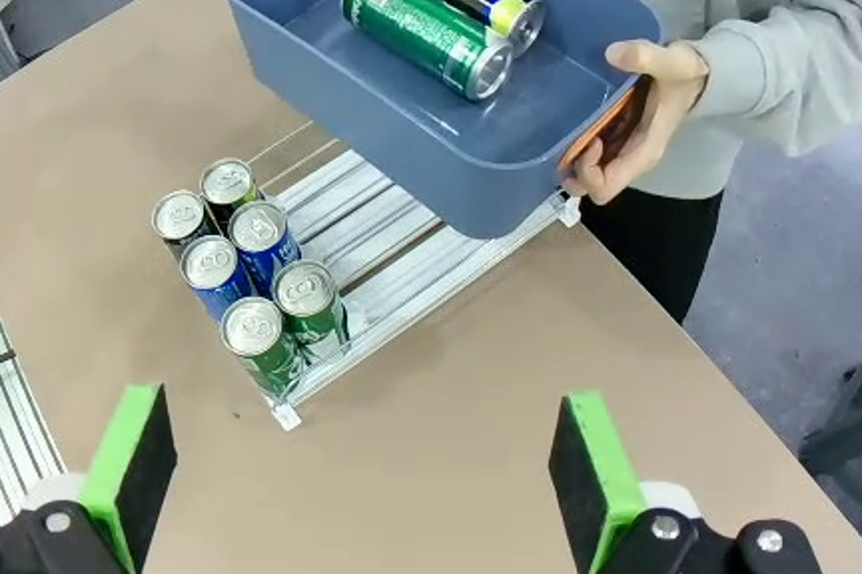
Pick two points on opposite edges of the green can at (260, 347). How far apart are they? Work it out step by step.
Real size ≈ 4.8 cm
Endpoints: (241, 364), (285, 328)
Size in pixels = √((285 − 241)² + (364 − 328)²) = 57 px
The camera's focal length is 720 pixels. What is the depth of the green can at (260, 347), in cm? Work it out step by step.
Distance from the camera = focal length × real size ÷ size in pixels = 720 × 4.8 ÷ 57 = 60.6 cm
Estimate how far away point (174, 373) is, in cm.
71.7
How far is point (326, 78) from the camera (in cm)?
48.1
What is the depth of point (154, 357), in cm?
72.8
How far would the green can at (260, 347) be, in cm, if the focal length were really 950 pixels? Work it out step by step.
Distance from the camera = focal length × real size ÷ size in pixels = 950 × 4.8 ÷ 57 = 80.0 cm
